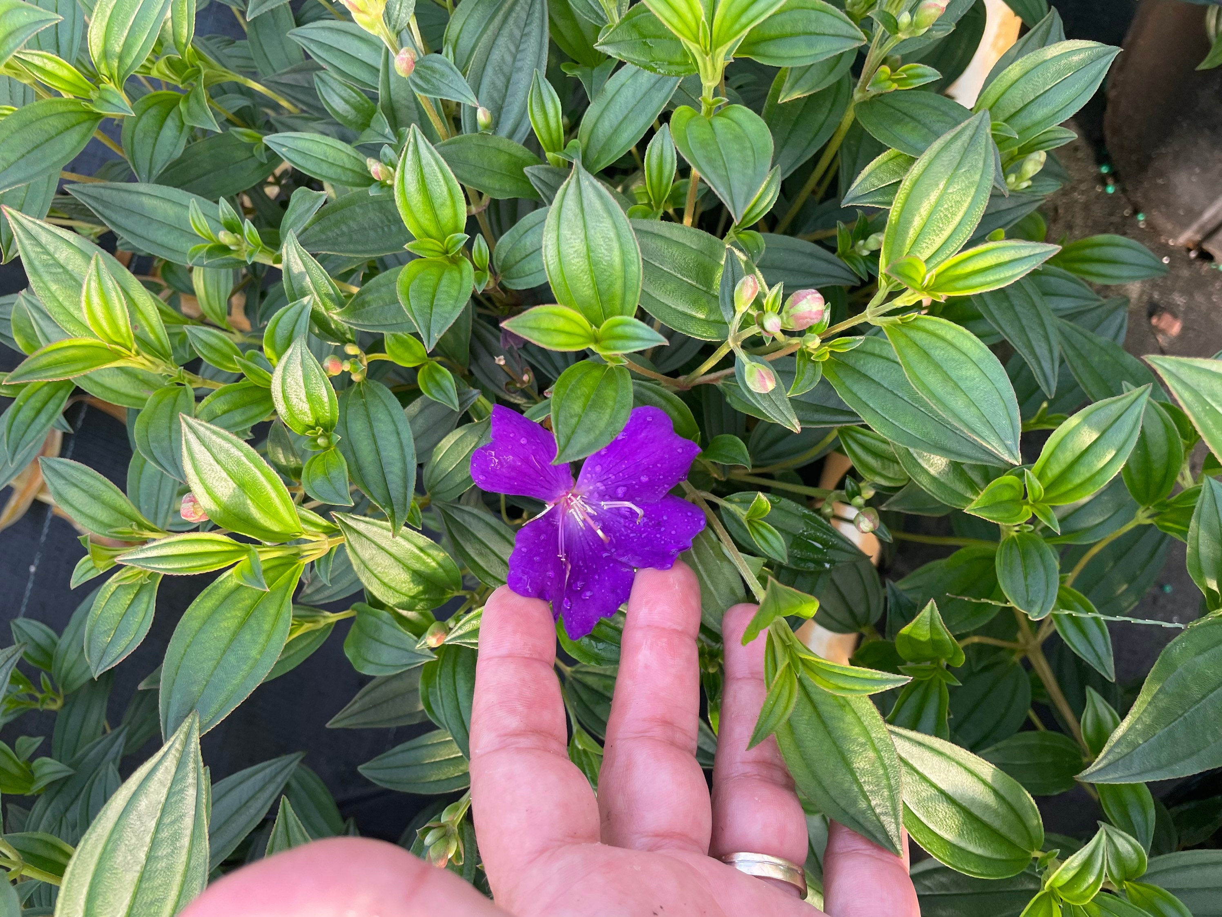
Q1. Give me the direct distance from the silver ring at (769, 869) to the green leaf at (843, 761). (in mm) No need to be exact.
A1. ~36 mm

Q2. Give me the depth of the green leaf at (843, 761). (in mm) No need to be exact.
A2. ~222 mm

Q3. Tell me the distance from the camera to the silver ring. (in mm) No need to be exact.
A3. ~235 mm

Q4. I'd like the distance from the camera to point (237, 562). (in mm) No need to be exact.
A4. ~234 mm

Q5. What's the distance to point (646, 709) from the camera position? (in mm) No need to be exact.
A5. ~248 mm

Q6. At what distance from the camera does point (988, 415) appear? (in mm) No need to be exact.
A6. ~205 mm

